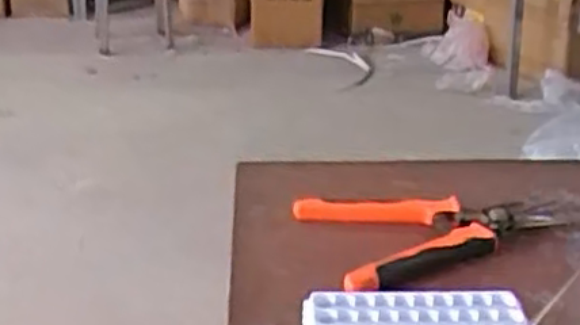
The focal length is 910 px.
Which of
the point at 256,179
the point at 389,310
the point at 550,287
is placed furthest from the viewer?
the point at 256,179

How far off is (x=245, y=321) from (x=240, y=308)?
1.7 centimetres

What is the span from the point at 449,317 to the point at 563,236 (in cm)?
20.8

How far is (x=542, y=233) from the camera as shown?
684 mm

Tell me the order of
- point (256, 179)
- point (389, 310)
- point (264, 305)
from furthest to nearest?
point (256, 179), point (264, 305), point (389, 310)

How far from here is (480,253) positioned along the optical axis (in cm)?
64.1

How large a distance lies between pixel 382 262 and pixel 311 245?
70 millimetres

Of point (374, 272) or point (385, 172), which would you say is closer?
point (374, 272)

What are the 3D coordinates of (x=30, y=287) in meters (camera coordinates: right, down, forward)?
(-0.550, 0.266, 1.935)

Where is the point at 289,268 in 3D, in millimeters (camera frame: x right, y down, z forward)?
(0, 75, 638)

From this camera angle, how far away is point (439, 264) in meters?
0.63

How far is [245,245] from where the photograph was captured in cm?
67.5

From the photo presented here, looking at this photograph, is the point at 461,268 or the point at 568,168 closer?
the point at 461,268

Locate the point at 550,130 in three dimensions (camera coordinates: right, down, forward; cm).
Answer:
(60.3, -7.4, 208.3)

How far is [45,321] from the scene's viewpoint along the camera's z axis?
1.79m

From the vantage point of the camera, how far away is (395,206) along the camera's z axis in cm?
69.4

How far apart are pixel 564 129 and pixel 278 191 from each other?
4.873 ft

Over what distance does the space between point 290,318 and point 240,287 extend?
5.8cm

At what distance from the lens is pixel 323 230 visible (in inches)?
27.19

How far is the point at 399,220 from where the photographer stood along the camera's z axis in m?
0.69

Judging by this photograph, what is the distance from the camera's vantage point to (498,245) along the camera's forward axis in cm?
64.6

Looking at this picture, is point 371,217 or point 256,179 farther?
point 256,179

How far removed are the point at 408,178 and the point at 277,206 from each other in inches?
5.23
